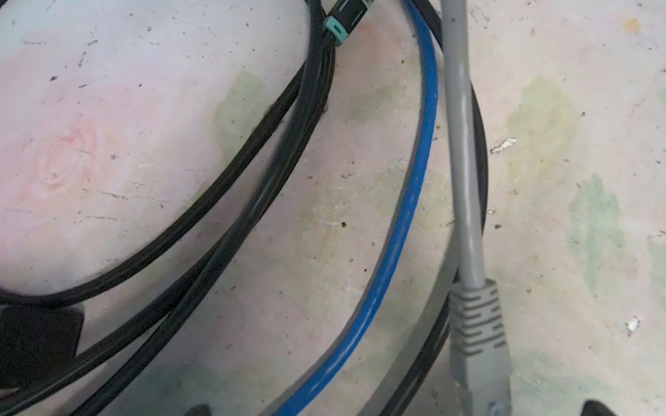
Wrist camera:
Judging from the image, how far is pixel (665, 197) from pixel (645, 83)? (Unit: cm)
The distance is about 4.8 centimetres.

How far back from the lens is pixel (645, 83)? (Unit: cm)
Pixel (645, 83) sits about 15.4 centimetres away.

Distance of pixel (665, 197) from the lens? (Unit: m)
Looks like 0.140 metres.

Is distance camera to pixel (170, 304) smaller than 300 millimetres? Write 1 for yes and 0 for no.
1

